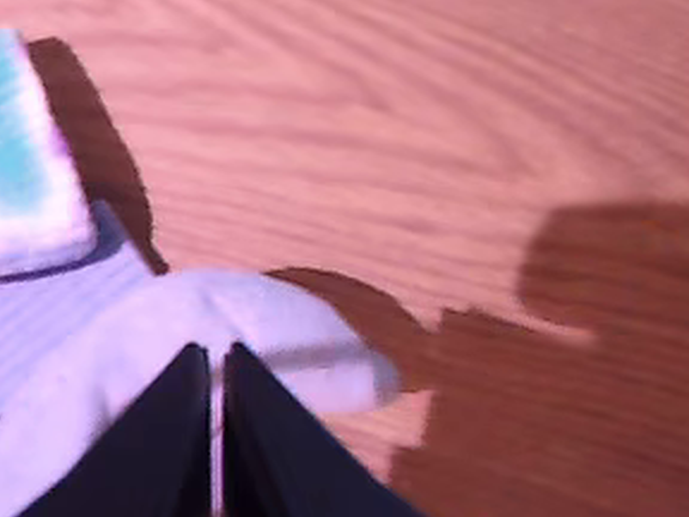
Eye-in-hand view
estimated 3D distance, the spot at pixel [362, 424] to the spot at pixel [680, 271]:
0.084 m
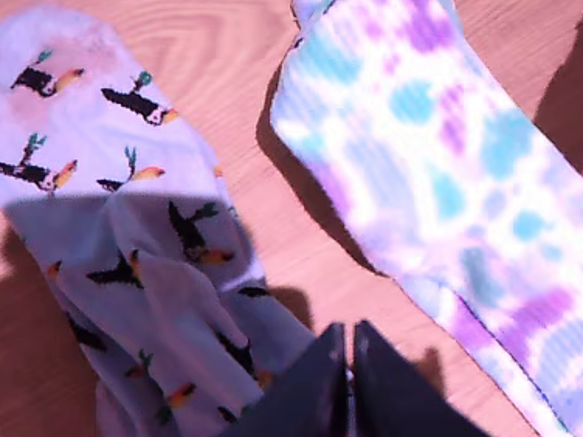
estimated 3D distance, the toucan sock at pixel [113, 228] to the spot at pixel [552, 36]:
0.239 m
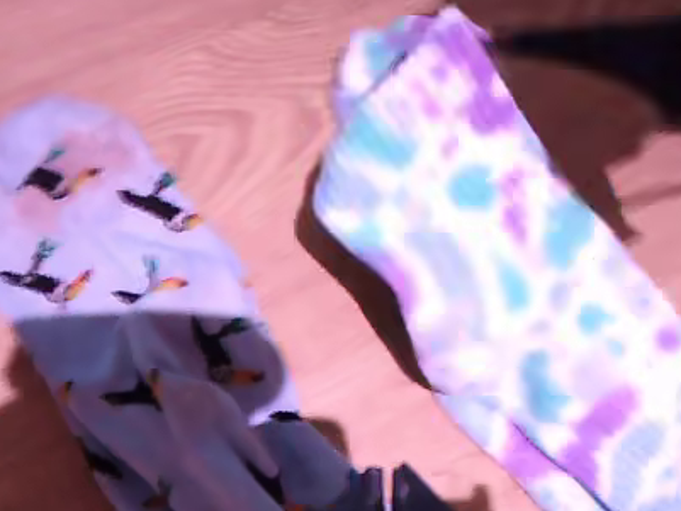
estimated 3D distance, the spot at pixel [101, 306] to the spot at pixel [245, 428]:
0.066 m
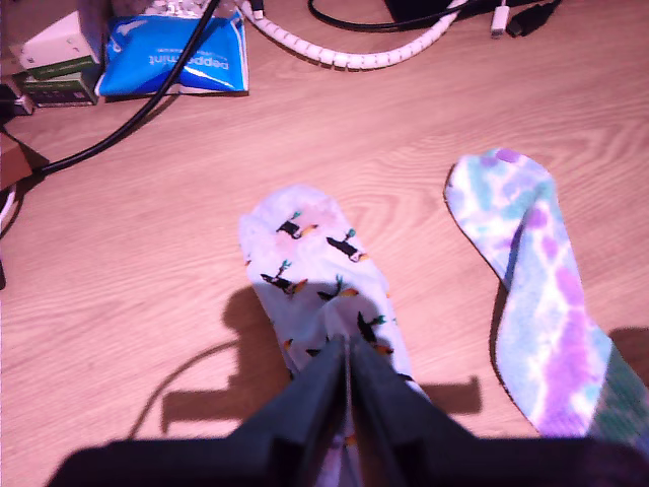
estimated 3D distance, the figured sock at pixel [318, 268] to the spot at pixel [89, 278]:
0.163 m
